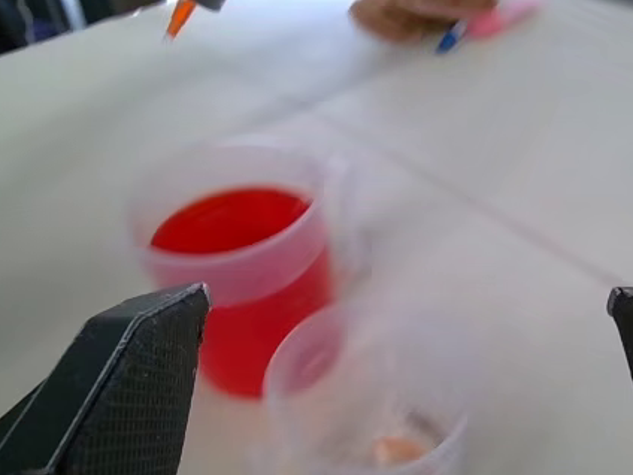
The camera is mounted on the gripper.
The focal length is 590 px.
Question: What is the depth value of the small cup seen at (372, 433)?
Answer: 0.270 meters

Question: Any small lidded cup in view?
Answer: no

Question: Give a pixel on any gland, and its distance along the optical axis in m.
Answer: no gland in view

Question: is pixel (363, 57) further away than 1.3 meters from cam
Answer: no

